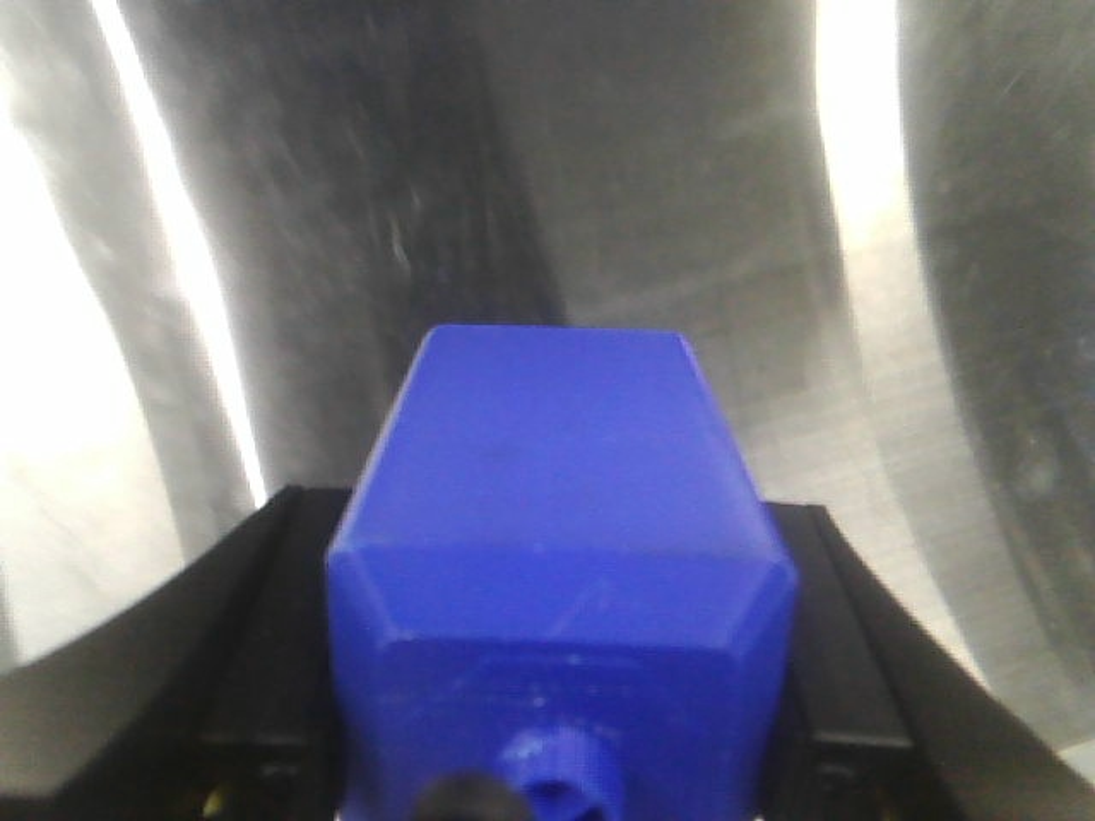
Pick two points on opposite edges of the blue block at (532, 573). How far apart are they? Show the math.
Real span ~ 4.1 cm
Edge pixels: (329, 573), (794, 573)
Span in the image = 794 - 329 = 465 px
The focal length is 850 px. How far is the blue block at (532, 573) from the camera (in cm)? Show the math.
Depth = focal length * real span / span in the image = 850 * 4.1 / 465 = 7.5 cm
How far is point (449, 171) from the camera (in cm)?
29.1
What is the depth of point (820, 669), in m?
0.077
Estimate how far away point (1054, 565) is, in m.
0.298
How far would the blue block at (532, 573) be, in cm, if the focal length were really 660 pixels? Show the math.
Depth = focal length * real span / span in the image = 660 * 4.1 / 465 = 5.8 cm
